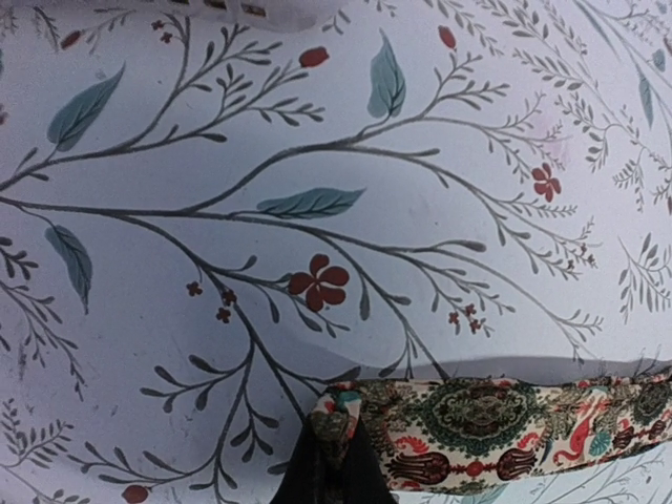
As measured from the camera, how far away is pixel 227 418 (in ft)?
0.304

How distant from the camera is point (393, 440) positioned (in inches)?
3.63

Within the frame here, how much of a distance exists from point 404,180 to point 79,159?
0.099 meters

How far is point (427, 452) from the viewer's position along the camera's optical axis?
92 mm

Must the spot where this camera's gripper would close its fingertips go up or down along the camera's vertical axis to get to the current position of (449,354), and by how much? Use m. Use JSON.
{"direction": "up", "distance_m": 0.018}

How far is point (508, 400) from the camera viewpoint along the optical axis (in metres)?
0.098

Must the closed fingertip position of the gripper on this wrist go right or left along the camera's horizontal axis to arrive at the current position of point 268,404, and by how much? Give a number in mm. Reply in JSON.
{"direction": "left", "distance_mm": 19}

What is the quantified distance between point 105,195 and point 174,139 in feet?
0.086

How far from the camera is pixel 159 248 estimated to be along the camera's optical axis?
0.298 ft

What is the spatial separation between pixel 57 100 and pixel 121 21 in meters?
0.033

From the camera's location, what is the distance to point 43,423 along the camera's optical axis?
81 millimetres

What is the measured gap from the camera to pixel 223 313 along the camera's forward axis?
0.094 meters

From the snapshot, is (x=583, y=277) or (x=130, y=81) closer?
(x=130, y=81)

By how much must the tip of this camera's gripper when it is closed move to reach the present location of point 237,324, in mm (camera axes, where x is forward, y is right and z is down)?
(1, -26, -30)

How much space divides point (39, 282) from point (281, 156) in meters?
0.084

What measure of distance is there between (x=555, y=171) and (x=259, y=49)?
4.46 inches

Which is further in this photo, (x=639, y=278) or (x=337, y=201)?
(x=639, y=278)

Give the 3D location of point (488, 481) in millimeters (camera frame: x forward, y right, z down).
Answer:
(94, 52, 78)

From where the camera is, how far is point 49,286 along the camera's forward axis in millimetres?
84

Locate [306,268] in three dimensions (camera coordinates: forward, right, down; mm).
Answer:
(98, -7, 6)

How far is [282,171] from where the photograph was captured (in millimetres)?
98

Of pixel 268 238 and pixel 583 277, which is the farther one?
pixel 583 277

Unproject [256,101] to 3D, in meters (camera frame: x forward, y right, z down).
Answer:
(0.097, -0.022, -0.042)

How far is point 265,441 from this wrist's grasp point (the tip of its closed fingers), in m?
0.021

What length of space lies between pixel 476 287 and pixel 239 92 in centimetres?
9.4
